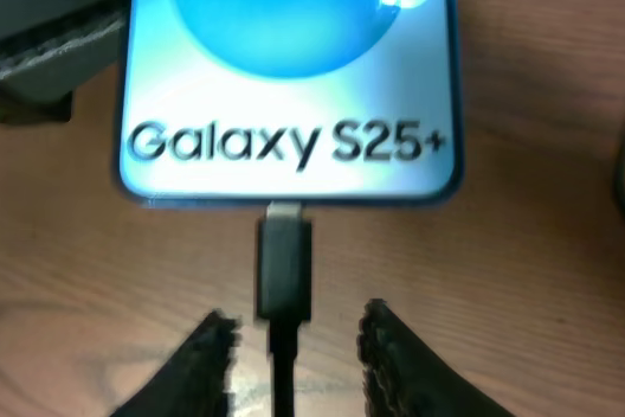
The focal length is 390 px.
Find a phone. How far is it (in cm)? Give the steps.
Location: (291, 87)
Edges: (120, 98), (459, 98)
Size in the image = 459 - 120 = 339 px
Real size ~ 7.1 cm
Distance = focal length * real size / size in the image = 390 * 7.1 / 339 = 8.2 cm
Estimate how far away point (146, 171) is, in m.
0.080
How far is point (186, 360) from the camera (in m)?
0.071
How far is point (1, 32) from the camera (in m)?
0.084
